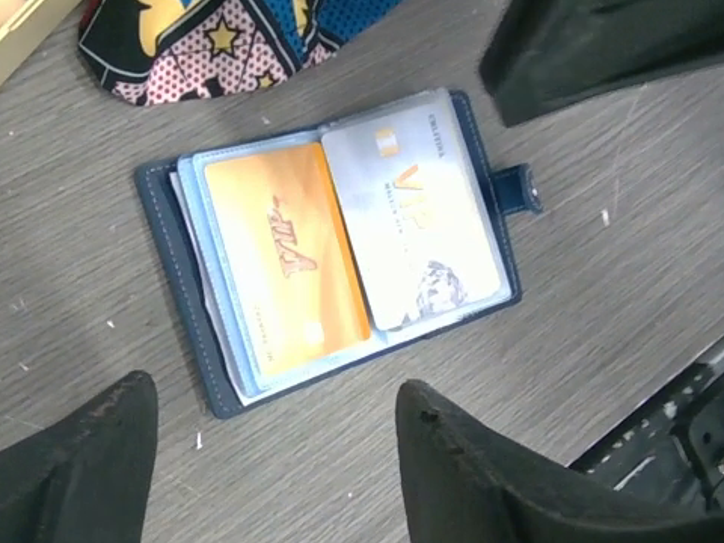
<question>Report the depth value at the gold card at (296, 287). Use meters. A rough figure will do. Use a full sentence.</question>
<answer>Measured from the camera, the gold card at (296, 287) is 0.26 meters away.</answer>
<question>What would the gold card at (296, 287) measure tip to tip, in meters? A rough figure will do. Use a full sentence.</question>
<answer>Judging from the image, the gold card at (296, 287) is about 0.08 meters long.</answer>
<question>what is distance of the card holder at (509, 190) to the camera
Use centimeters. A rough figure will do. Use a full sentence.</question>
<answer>Along the camera's viewing axis, the card holder at (509, 190) is 30 centimeters out.</answer>
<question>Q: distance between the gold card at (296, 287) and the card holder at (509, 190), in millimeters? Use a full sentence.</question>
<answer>The straight-line distance between the gold card at (296, 287) and the card holder at (509, 190) is 115 millimeters.</answer>
